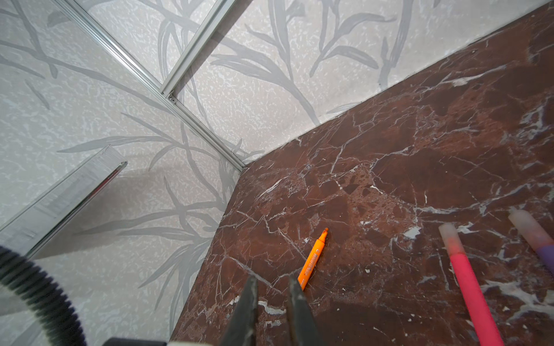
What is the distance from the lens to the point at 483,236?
21.7 cm

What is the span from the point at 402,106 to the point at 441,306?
13.94 inches

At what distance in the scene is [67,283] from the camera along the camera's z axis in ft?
1.415

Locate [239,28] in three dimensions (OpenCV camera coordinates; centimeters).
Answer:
(-8.0, -36.3, 51.6)

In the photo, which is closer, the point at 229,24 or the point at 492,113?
the point at 492,113

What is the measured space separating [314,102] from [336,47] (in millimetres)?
146

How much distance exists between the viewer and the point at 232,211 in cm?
65.9

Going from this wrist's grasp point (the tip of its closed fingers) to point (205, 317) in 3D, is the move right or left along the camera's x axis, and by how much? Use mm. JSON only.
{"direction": "left", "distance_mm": 144}

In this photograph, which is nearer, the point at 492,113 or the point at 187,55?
the point at 492,113

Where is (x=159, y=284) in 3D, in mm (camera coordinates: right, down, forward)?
(-313, 293, 552)

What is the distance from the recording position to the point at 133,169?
586 millimetres

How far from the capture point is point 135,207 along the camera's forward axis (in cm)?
56.5

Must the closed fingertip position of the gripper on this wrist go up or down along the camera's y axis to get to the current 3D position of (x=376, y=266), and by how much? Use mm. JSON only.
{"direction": "down", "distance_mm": 69}

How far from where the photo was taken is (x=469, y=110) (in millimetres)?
313

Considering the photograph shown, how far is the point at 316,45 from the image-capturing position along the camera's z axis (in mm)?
502

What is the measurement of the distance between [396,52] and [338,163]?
292 mm

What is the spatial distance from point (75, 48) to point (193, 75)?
1.047 feet

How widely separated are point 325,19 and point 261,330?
57.4 centimetres

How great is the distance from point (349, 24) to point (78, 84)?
28.87 inches

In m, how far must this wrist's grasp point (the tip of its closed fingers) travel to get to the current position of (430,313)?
0.226

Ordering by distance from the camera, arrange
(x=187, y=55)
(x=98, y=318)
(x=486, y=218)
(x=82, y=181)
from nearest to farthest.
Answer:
1. (x=486, y=218)
2. (x=82, y=181)
3. (x=98, y=318)
4. (x=187, y=55)

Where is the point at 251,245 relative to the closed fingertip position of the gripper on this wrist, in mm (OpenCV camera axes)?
(-45, 114, 389)

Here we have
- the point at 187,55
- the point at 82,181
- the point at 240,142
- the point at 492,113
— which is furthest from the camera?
the point at 240,142

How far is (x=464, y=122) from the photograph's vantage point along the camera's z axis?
0.306m

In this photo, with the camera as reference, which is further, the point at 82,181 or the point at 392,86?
the point at 392,86

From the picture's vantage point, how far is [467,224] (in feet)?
0.758

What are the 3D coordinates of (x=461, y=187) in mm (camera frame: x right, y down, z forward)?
(254, 16, 257)
